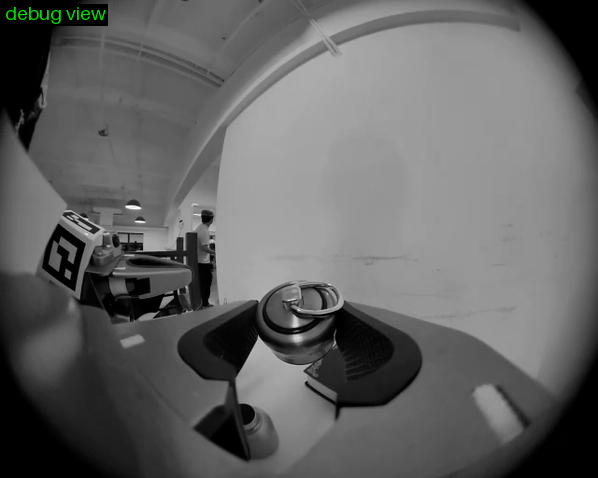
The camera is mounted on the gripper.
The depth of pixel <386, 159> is 31 cm.
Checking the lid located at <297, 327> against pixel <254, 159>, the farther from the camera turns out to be pixel <254, 159>.
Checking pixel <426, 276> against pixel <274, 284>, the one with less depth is pixel <426, 276>.
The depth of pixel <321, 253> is 42 cm.
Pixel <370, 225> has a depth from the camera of 34 cm.
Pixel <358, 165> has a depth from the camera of 36 cm.
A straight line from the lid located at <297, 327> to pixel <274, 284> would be 50 cm long.
